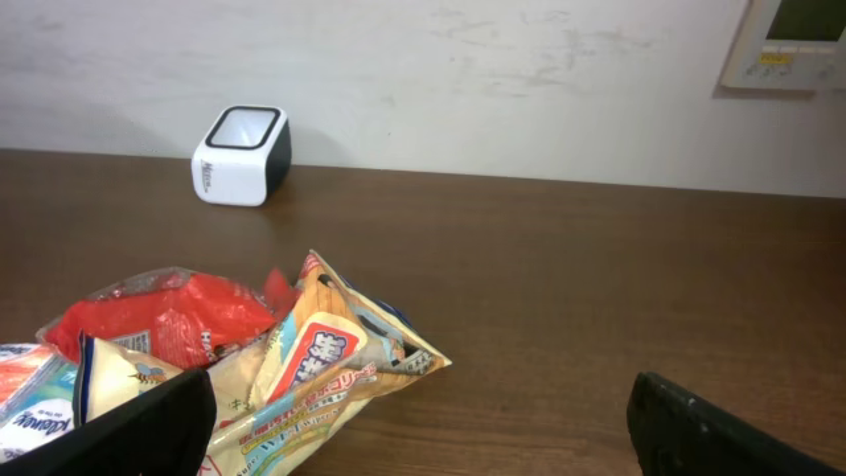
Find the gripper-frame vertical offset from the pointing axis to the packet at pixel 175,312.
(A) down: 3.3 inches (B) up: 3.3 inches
(A)
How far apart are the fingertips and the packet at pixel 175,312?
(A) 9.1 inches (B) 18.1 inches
(A)
